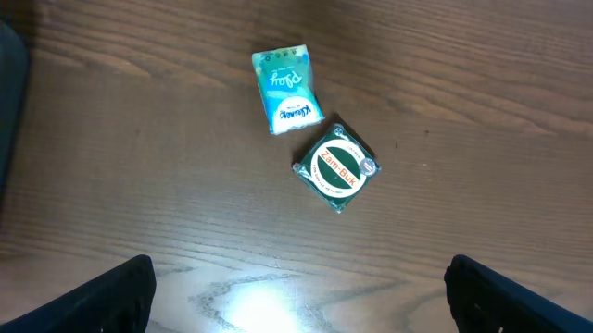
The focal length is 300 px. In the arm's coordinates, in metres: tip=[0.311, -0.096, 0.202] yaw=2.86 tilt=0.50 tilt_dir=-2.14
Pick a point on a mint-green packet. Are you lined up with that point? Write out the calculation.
Mint-green packet: at (283, 64)
Where the gripper would land: (267, 204)
Offset right in the image: about 0.012 m
Offset up in the image: about 0.131 m
Image right, in the arm's axes = (cos(yaw), sin(yaw)) = (cos(2.86), sin(2.86)) = (-0.961, 0.278)
Image up, in the arm's axes = (-sin(yaw), cos(yaw)) = (-0.278, -0.961)
Move = offset right * image right + offset up * image up = 0.012 * (-0.961, 0.278) + 0.131 * (-0.278, -0.961) = (-0.048, -0.123) m
Goal = tip + move = (0.311, -0.096) + (-0.048, -0.123) = (0.263, -0.219) m
Length of the move = sqrt((-0.048)^2 + (-0.123)^2) = 0.132 m
Lined up (within 0.02 m)? 0.132 >= 0.02, so no
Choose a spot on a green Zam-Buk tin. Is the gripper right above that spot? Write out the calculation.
Green Zam-Buk tin: at (338, 166)
Where the gripper would land: (267, 204)
Offset right in the image: about 0.067 m
Offset up in the image: about 0.038 m
Image right, in the arm's axes = (cos(yaw), sin(yaw)) = (cos(2.86), sin(2.86)) = (-0.961, 0.278)
Image up, in the arm's axes = (-sin(yaw), cos(yaw)) = (-0.278, -0.961)
Move = offset right * image right + offset up * image up = 0.067 * (-0.961, 0.278) + 0.038 * (-0.278, -0.961) = (-0.075, -0.018) m
Goal = tip + move = (0.311, -0.096) + (-0.075, -0.018) = (0.236, -0.114) m
Length of the move = sqrt((-0.075)^2 + (-0.018)^2) = 0.077 m
Lined up (within 0.02 m)? 0.077 >= 0.02, so no
